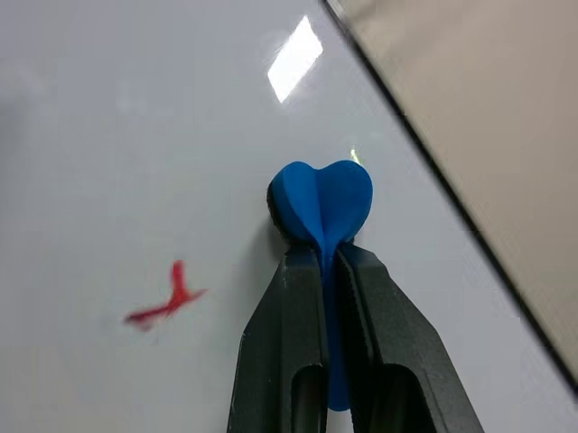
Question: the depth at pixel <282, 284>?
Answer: It's roughly 7.3 cm from the lens.

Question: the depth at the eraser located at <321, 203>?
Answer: It's roughly 10.7 cm from the lens.

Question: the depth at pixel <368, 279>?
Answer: It's roughly 7.4 cm from the lens.

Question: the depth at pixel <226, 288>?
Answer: It's roughly 10.9 cm from the lens.

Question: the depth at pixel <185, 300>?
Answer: It's roughly 10.7 cm from the lens.

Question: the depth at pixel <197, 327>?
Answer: It's roughly 10.5 cm from the lens.

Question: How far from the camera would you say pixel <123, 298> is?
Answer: 10.6 cm, roughly.

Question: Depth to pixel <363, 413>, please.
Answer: It's about 6.7 cm away.

